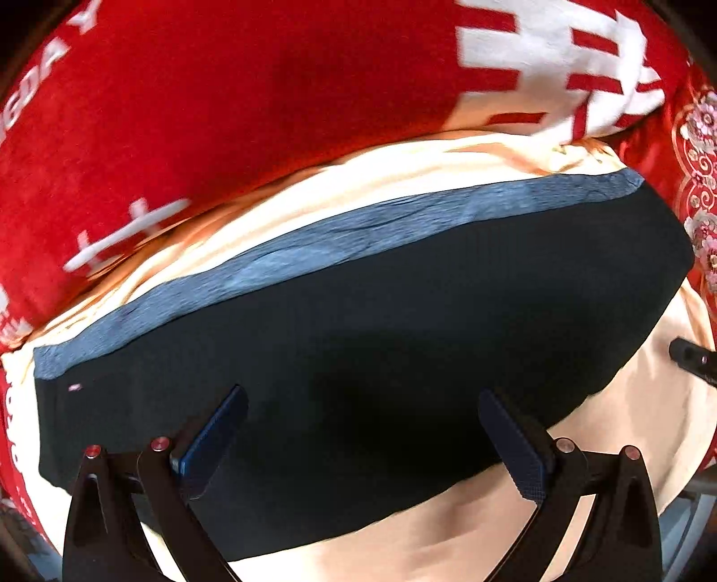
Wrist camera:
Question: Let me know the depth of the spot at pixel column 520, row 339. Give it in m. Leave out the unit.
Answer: 0.141

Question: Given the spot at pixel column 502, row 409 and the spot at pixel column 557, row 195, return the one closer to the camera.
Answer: spot at pixel column 502, row 409

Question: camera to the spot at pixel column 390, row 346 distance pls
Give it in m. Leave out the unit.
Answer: 0.145

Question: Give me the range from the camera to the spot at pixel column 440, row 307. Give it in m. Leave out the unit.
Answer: 0.148

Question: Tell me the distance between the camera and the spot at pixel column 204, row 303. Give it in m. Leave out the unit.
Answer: 0.162

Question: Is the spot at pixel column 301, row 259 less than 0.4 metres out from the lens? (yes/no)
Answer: yes

